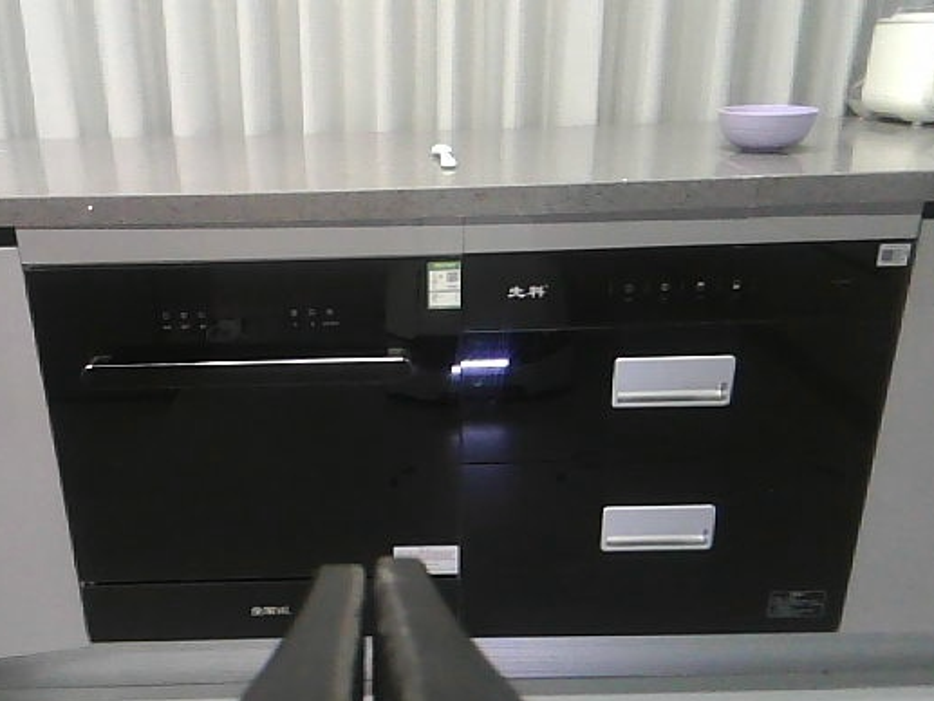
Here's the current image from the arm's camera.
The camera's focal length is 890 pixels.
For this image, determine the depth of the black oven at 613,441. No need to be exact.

1.3 m.

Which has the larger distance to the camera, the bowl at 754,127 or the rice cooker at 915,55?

The rice cooker.

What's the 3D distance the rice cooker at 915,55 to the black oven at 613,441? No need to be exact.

0.9 m.

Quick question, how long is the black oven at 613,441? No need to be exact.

1.2 m.

